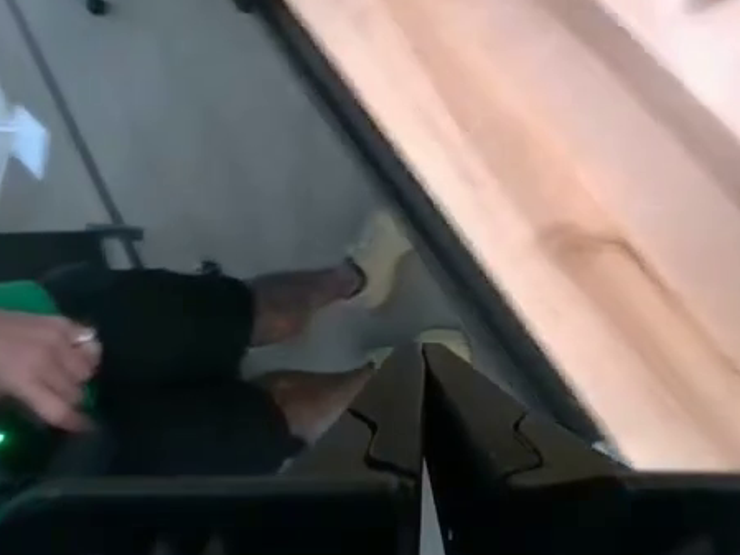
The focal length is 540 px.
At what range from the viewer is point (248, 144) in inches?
53.34

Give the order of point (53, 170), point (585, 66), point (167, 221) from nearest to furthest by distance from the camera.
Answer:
point (585, 66) < point (167, 221) < point (53, 170)

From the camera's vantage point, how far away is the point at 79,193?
6.535 feet

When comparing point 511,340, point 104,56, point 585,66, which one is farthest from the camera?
point 104,56

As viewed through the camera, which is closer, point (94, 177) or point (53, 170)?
point (94, 177)

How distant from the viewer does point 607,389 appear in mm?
197

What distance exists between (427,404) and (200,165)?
60.06 inches

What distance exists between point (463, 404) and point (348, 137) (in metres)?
0.205

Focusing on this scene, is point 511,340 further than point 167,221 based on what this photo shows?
No

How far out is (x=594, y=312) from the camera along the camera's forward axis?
19.7cm

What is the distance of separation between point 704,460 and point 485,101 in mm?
153

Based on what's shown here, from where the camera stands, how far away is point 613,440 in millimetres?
198

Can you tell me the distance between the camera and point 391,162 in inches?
9.73

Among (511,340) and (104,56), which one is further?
(104,56)

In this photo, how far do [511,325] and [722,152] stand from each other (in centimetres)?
9.6

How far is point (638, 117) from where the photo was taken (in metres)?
0.179

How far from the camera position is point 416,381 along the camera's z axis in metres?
0.085

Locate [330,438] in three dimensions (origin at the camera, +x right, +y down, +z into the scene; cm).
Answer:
(-0.5, 2.0, 6.7)

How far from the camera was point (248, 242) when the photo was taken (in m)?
1.401

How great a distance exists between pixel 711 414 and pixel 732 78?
0.356ft

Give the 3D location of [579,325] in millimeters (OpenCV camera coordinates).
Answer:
(79, 18, 201)

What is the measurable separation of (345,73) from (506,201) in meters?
0.105

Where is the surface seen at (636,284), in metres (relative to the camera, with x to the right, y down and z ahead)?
(0.094, 0.002, 0.186)
